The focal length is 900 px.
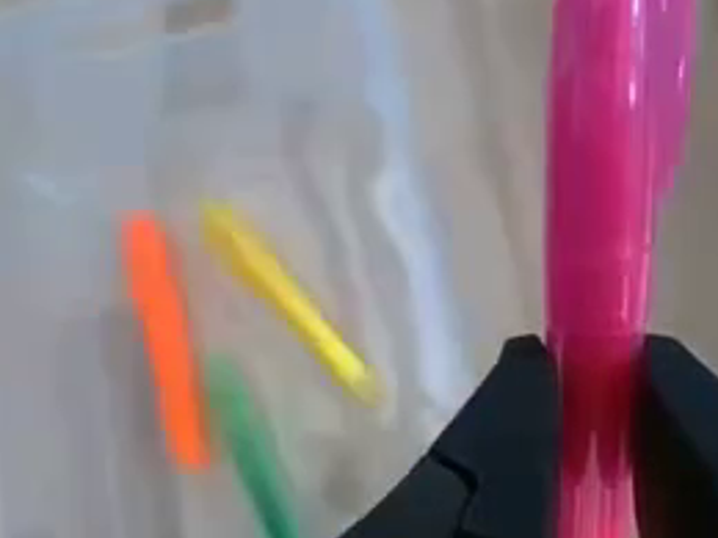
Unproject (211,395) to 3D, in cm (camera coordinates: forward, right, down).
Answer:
(31.9, -4.8, 4.3)

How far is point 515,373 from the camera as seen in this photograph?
0.092 m

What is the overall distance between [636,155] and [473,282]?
0.225 metres

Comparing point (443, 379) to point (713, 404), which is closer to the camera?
point (713, 404)

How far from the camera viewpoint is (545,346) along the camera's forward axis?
10.0 cm

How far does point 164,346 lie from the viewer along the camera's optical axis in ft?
1.032

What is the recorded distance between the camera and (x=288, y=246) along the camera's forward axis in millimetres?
326

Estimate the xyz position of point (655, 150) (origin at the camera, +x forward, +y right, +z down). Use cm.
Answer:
(8.9, 3.1, -1.2)

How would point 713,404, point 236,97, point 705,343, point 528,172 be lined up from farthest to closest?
point 236,97, point 528,172, point 705,343, point 713,404

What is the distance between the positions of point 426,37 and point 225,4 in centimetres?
8.0

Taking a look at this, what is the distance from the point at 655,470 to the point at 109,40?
1.056 ft

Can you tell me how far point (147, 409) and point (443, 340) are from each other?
0.339 ft

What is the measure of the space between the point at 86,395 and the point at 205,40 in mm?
137

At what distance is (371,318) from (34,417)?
0.394 ft

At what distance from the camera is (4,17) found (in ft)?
1.210

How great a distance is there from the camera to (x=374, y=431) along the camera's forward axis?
307 mm

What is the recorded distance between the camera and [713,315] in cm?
29.3

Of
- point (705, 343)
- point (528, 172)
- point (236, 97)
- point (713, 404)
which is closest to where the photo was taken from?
point (713, 404)

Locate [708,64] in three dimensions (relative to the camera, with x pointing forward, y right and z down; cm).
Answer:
(31.2, 12.9, -7.5)

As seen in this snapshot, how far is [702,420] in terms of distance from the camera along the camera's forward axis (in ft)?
0.253

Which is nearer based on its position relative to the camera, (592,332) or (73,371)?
(592,332)

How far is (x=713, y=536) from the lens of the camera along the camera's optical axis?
6.5cm

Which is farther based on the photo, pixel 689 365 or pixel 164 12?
pixel 164 12
